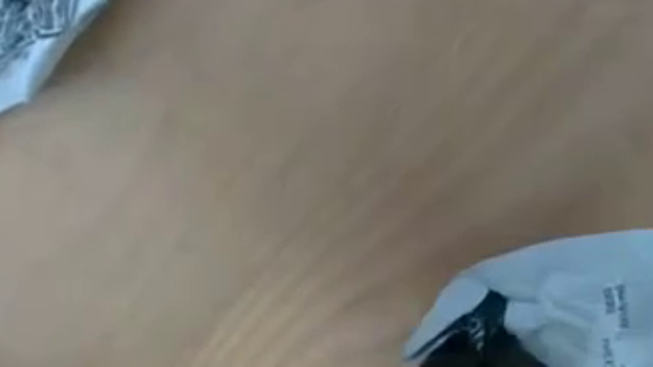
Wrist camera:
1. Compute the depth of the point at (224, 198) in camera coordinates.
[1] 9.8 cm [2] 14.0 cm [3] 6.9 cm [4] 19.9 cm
[1]
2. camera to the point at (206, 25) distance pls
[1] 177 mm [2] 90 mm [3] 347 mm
[2]
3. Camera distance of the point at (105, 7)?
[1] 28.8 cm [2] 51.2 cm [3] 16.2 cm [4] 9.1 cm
[4]
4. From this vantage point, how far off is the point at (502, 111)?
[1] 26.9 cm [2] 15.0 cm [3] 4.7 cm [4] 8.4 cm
[4]
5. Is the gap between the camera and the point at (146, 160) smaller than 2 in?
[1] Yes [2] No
[2]
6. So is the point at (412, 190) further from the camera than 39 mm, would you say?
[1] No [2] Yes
[2]
